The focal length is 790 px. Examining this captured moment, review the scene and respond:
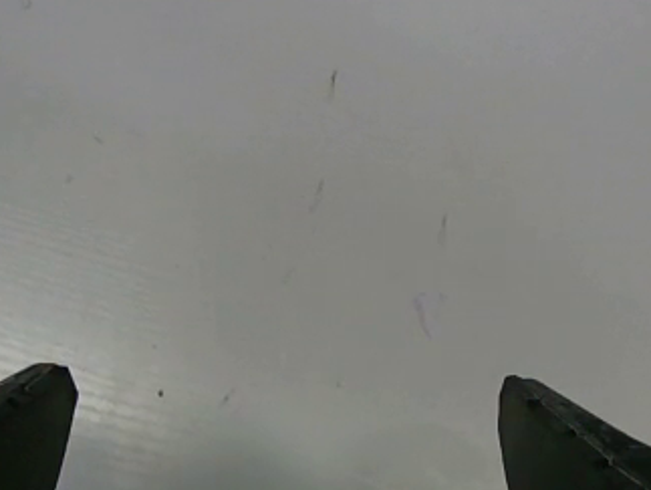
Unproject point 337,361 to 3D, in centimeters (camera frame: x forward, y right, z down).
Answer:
(34.8, 0.5, 5.2)

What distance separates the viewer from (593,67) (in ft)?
1.43

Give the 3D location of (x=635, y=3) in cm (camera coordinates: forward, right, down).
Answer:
(45.6, 17.5, -13.5)

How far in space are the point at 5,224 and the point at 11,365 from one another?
2.27 inches

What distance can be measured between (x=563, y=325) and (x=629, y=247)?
0.201 ft

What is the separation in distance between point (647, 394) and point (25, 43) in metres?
0.34

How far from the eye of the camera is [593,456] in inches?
3.90

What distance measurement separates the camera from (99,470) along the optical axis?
0.31 metres

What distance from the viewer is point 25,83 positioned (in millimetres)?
338

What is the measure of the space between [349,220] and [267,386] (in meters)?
0.09

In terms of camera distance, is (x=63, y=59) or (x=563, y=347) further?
(x=563, y=347)

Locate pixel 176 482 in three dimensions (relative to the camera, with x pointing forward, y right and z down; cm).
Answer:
(31.4, -6.0, 9.7)

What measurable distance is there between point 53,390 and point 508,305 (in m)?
0.28

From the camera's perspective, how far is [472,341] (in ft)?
1.22

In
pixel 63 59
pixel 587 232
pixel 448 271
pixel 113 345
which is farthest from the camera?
pixel 587 232

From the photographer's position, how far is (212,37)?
1.213 ft

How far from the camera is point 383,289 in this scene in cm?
36.4

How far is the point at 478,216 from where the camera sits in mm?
389

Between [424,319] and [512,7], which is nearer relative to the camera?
[424,319]

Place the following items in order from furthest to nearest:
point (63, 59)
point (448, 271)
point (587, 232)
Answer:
point (587, 232)
point (448, 271)
point (63, 59)

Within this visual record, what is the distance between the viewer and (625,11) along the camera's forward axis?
0.45 m

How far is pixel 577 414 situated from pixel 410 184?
269mm
